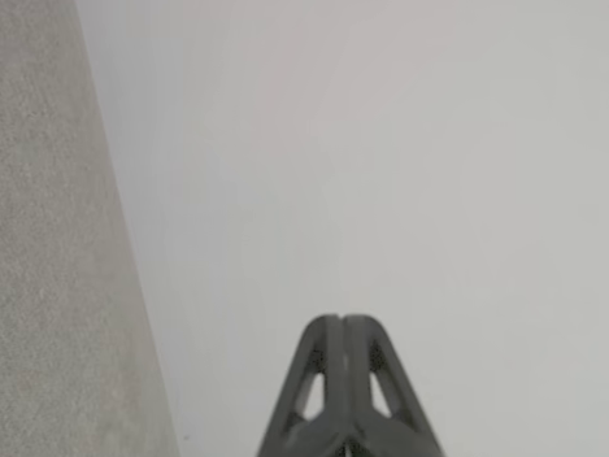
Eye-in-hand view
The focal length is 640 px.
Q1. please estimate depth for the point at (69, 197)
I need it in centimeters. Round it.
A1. The z-distance from the camera to the point at (69, 197) is 34 cm.

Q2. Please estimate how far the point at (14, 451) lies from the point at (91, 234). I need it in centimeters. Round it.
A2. The direct distance between the point at (14, 451) and the point at (91, 234) works out to 13 cm.

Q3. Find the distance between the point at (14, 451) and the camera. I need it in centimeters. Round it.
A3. Relative to the camera, the point at (14, 451) sits at a depth of 27 cm.

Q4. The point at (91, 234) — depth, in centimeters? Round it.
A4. The point at (91, 234) has a depth from the camera of 36 cm.

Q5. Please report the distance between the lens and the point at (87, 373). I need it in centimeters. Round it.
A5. The distance from the camera to the point at (87, 373) is 35 cm.

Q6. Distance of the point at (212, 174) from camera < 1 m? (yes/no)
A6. yes

